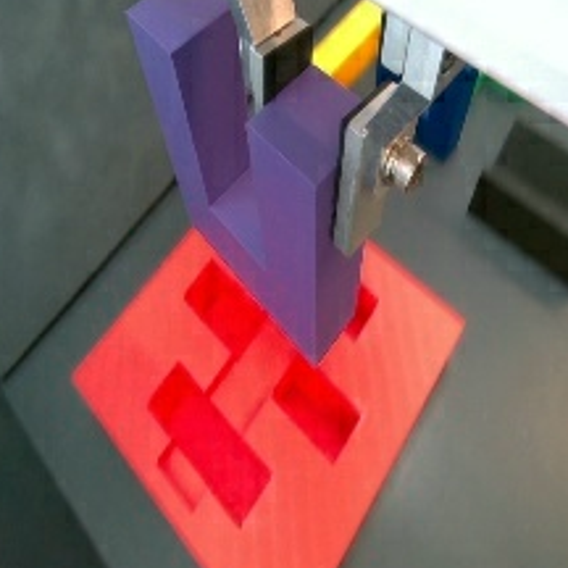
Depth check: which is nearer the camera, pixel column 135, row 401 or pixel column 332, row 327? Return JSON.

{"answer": "pixel column 332, row 327"}

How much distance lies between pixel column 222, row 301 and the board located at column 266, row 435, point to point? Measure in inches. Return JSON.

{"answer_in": 4.9}

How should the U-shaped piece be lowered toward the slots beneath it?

Slowly, with its ends lined up first.

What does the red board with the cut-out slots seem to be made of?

It seems to be made of plastic.

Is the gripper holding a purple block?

Yes, it is.

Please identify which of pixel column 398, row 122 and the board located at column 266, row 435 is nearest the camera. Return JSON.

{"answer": "pixel column 398, row 122"}

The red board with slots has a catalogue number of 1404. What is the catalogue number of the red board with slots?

The red board's catalogue number is 1404.

